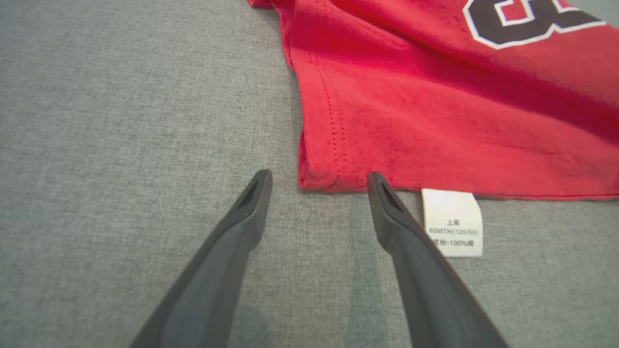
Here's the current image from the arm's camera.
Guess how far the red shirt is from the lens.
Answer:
Roughly 14.3 cm from the viewpoint.
